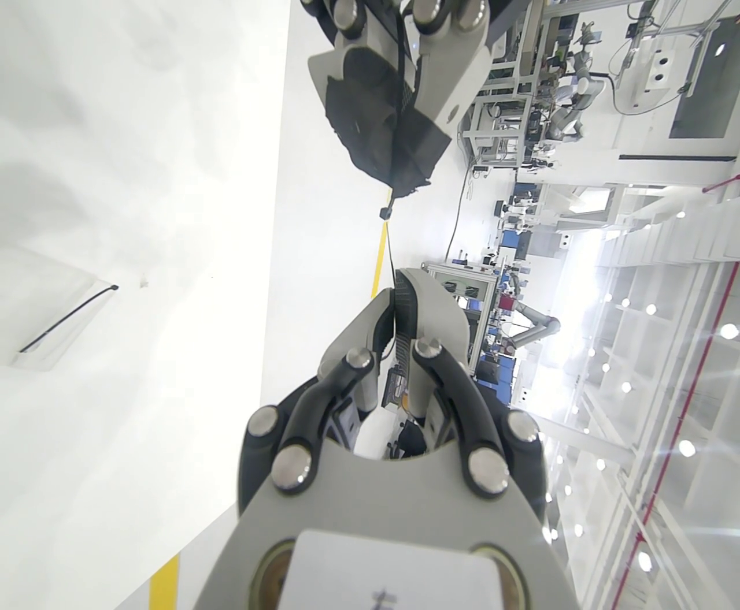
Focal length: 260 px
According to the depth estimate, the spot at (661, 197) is 15.0 ft from the camera.
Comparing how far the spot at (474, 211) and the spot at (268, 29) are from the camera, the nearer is the spot at (268, 29).
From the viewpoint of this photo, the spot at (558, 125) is 10.3 ft away.
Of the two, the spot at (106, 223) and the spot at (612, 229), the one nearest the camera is the spot at (106, 223).
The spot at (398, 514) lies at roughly 0.2 ft from the camera.
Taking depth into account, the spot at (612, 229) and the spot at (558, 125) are 11.2 ft apart.
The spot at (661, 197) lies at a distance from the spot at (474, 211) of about 10.6 ft.
